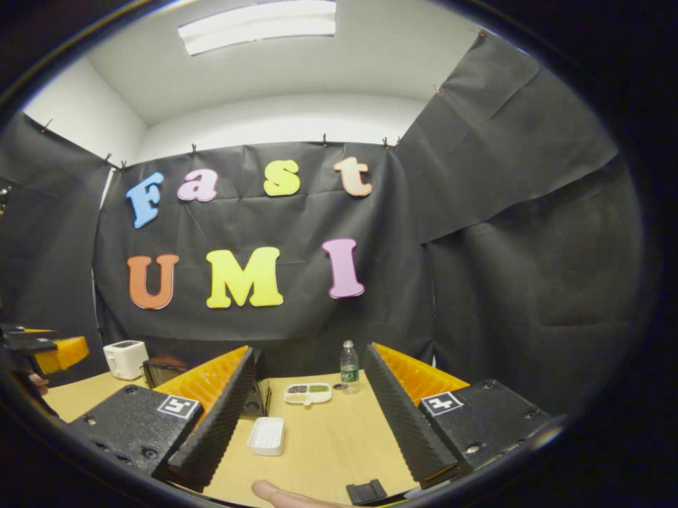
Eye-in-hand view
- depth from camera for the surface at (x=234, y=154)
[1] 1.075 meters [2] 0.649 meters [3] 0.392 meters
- 1
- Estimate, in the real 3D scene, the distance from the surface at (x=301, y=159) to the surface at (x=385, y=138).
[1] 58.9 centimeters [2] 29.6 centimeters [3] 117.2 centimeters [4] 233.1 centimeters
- 1
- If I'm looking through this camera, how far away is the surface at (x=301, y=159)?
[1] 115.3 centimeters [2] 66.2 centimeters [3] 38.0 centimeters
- 1
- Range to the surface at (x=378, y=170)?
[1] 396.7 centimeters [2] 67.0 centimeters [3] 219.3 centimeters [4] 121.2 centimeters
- 4
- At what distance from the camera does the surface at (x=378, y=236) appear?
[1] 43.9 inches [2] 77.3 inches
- 1
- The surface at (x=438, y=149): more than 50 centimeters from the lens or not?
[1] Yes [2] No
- 1
